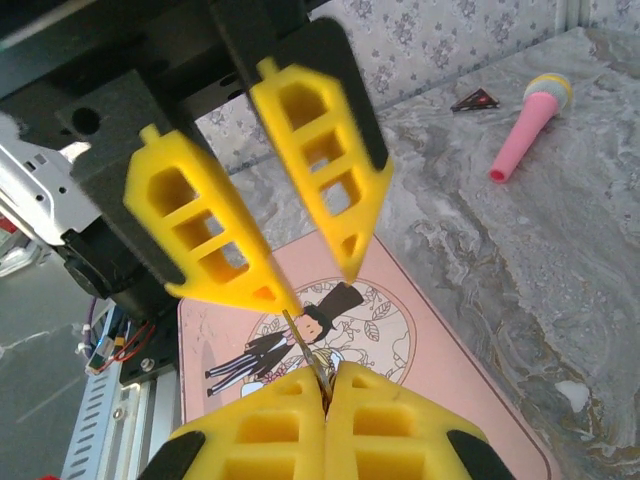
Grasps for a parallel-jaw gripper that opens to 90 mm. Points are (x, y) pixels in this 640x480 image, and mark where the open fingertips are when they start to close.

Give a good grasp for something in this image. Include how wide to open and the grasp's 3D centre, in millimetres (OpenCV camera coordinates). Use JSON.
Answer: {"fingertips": [[503, 123], [563, 134]], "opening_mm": 76, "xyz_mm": [258, -137, 474]}

